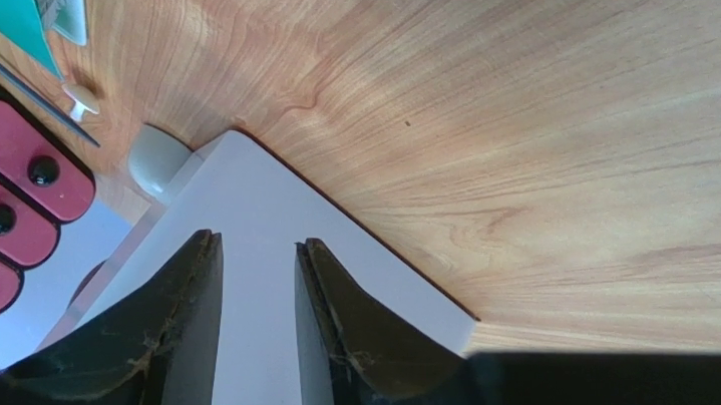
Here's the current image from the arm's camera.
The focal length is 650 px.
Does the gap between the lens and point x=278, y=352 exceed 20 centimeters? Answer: yes
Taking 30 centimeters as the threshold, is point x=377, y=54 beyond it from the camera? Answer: no
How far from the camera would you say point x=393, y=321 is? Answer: Close to 9.2 centimeters.
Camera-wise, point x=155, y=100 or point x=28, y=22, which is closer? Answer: That would be point x=28, y=22.
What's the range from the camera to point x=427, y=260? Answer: Estimated at 27.4 centimeters.
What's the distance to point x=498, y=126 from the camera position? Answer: I'd estimate 15.8 centimeters.
